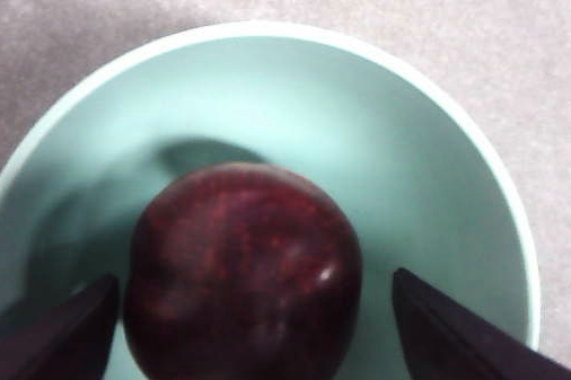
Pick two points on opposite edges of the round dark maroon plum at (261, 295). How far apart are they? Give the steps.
Physical size ≈ 5.2 cm
Edges: (129, 277), (358, 309)
Size in the image = √((358 − 129)² + (309 − 277)²) = 231 px
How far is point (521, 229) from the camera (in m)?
0.117
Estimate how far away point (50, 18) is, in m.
0.164
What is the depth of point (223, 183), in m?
0.115
